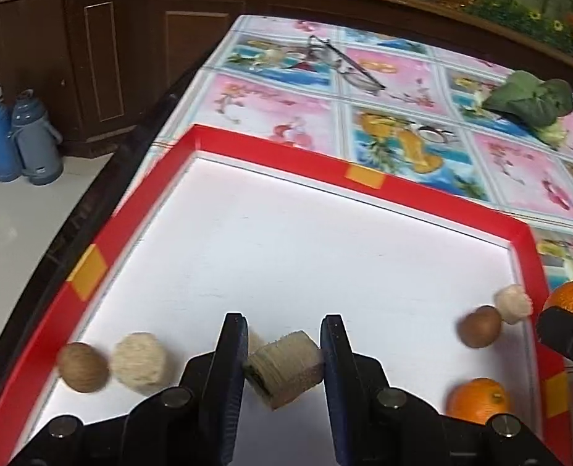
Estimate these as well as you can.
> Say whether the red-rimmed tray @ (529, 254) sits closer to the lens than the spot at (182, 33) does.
Yes.
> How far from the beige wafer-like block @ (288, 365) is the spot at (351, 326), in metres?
That's roughly 0.085 metres.
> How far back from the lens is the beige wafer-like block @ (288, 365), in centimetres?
Estimated at 11.2 centimetres.
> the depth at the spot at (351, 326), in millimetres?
Looks like 190 millimetres.
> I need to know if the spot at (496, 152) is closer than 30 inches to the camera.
Yes.
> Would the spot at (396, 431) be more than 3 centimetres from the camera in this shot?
Yes.
